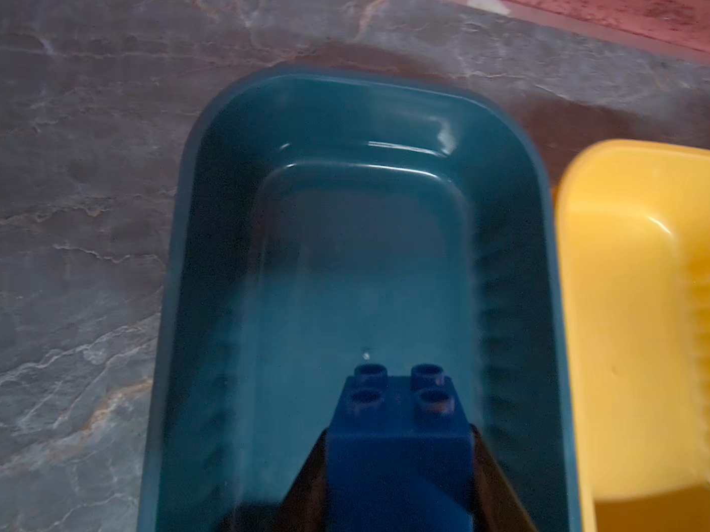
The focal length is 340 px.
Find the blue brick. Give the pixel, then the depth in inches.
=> (399, 474), 2.8 in
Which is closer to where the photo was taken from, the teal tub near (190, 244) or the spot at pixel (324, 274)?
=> The teal tub near (190, 244)
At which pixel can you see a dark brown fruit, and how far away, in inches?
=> I can't spot any dark brown fruit.
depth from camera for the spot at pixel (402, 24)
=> 9.3 in
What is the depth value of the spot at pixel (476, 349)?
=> 7.9 in
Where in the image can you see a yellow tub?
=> (625, 292)
